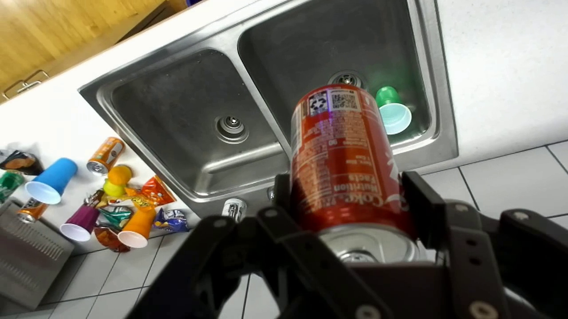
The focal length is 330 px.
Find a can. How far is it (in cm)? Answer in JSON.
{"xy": [101, 162], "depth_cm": 86.1}
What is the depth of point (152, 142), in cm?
96.2
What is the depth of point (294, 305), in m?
0.08
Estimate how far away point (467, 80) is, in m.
0.68
